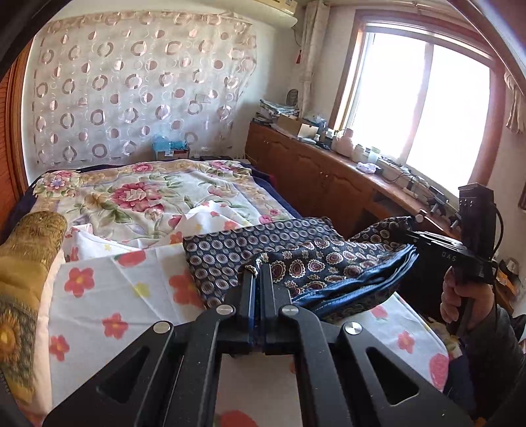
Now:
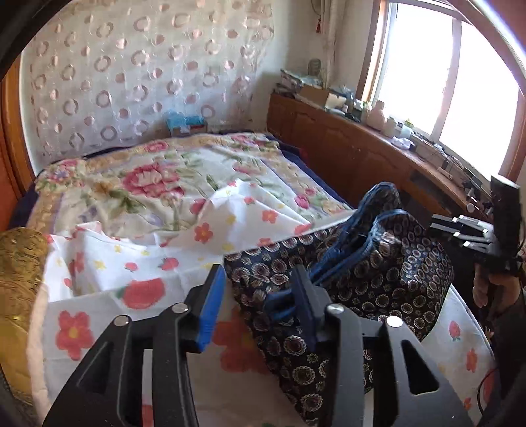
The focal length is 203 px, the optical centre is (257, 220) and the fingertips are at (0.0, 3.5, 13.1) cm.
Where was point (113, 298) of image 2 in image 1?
[112, 260]
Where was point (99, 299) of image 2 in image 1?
[102, 260]
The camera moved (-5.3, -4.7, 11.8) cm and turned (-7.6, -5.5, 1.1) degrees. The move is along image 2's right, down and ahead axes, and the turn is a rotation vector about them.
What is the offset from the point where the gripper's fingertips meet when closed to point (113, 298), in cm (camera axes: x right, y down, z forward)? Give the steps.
Same point in image 1: (112, 260)
Lens distortion: too large to triangulate
Depth ~ 15.1 cm
Right of the camera ~ -14.3 cm
Down from the camera ~ 7.7 cm
From the fingertips = (right, down, depth) - fingertips = (-14.3, 7.7, 15.1) - (0.0, 3.5, 13.1) = (-14.3, 4.2, 2.0) cm
Between the fingers? no
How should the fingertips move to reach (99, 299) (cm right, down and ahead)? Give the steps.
Same point in image 1: (102, 260)
Lens distortion: too large to triangulate
Depth ~ 14.5 cm
Right of the camera ~ -15.9 cm
Down from the camera ~ 7.9 cm
From the fingertips = (right, down, depth) - fingertips = (-15.9, 7.9, 14.5) - (0.0, 3.5, 13.1) = (-15.9, 4.4, 1.4) cm
Between the fingers? no
